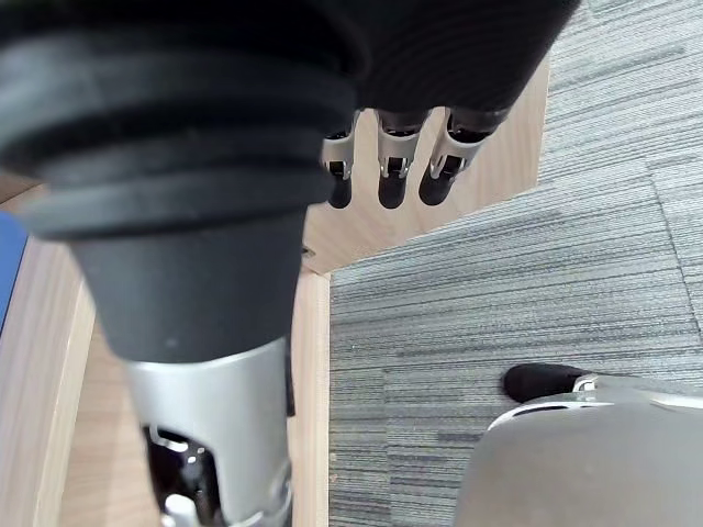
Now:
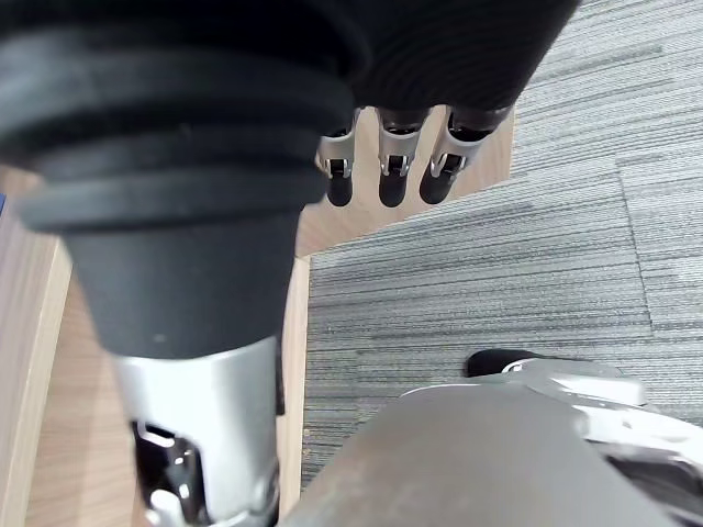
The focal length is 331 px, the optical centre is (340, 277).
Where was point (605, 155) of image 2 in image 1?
[635, 158]
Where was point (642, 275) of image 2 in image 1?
[685, 280]
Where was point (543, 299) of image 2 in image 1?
[580, 309]
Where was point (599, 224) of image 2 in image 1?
[634, 229]
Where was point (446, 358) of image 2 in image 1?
[479, 375]
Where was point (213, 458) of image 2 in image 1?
moved
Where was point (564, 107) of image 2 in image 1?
[586, 112]
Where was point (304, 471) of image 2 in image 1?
[332, 499]
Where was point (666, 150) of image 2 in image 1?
[698, 151]
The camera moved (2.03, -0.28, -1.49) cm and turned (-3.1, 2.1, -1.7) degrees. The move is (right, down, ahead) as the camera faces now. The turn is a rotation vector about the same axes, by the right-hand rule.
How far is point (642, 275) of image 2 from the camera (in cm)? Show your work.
In image 1: (685, 280)
Lens distortion: too large to triangulate
Depth ≈ 51.1 cm
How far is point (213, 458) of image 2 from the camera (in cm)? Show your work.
In image 1: it moved, so can't triangulate
Depth ≈ 6.6 cm
